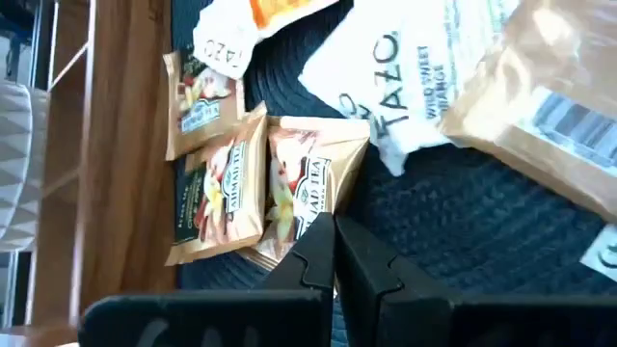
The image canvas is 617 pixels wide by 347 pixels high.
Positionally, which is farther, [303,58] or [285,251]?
[303,58]

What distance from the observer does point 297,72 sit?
152mm

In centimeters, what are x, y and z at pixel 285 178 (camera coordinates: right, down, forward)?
(-1.1, 0.1, 13.4)

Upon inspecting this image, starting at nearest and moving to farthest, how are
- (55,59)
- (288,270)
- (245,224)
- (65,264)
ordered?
(288,270) < (245,224) < (65,264) < (55,59)

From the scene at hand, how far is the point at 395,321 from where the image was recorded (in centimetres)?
5.4

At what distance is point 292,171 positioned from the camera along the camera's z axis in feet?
0.434

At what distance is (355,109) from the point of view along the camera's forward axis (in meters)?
0.126

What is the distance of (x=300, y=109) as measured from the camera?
14.9 cm

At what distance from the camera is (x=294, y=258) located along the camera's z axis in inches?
2.80

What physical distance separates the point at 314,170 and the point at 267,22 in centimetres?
8.4

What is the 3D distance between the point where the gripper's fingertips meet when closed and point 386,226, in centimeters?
2.1

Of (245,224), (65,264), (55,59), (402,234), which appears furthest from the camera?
(55,59)

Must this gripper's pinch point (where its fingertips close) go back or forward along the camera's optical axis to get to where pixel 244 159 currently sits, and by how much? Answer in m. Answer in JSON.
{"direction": "forward", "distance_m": 0.038}

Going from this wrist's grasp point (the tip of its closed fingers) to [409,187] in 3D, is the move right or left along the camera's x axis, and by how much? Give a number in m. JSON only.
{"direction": "right", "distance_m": 0.027}

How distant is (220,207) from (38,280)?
125 millimetres

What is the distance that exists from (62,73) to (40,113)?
1.76 inches

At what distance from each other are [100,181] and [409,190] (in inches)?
5.70

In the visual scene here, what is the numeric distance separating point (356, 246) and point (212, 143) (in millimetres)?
116

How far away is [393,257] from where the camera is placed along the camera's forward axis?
0.237ft

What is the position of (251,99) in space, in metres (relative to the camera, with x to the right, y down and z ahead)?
(-0.032, -0.041, 0.167)

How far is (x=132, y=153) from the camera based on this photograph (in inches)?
6.53

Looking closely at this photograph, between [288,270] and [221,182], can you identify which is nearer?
[288,270]

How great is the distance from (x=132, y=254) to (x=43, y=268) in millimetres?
68

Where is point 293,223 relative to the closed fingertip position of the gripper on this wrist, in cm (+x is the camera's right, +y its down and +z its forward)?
(-1.7, 0.0, 1.8)

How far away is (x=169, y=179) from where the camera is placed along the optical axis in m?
0.182

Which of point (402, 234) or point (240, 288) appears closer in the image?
point (402, 234)

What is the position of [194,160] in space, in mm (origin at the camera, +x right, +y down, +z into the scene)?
(-66, -9, 177)
